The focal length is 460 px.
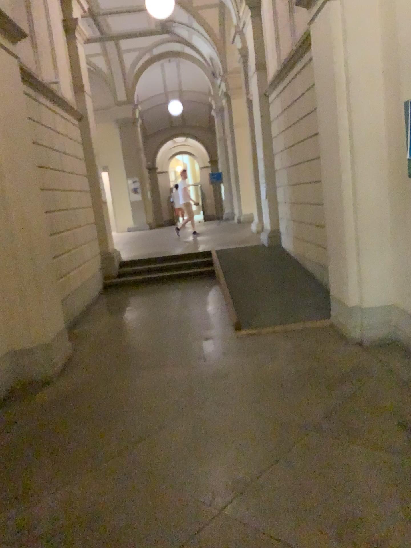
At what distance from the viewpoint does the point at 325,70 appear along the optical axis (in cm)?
391

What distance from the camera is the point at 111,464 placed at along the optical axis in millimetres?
2623

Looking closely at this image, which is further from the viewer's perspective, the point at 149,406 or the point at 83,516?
the point at 149,406

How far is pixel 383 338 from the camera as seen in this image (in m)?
4.05

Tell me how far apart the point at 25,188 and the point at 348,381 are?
308cm

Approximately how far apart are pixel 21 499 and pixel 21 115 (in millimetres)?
3049

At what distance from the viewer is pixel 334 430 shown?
8.84ft

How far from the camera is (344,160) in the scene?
3.86 meters

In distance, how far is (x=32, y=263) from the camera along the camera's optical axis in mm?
3988

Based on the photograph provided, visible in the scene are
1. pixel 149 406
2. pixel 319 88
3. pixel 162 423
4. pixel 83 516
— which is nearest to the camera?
pixel 83 516

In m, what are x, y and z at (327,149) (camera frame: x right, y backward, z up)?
(1.04, -3.94, 1.05)

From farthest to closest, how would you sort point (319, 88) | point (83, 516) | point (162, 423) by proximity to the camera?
point (319, 88)
point (162, 423)
point (83, 516)

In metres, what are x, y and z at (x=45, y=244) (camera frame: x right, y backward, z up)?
(-1.48, -4.22, 0.26)

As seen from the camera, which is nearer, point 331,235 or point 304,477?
point 304,477

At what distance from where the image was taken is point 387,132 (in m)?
3.65

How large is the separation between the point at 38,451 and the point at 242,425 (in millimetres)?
1281

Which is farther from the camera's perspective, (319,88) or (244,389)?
(319,88)

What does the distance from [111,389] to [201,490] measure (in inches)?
62.2

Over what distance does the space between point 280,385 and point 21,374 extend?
87.2 inches

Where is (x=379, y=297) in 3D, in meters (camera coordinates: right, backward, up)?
(1.49, -3.97, -0.22)

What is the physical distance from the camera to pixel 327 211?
4.12 metres

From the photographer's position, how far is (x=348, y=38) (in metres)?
3.66

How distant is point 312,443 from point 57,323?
2658 mm
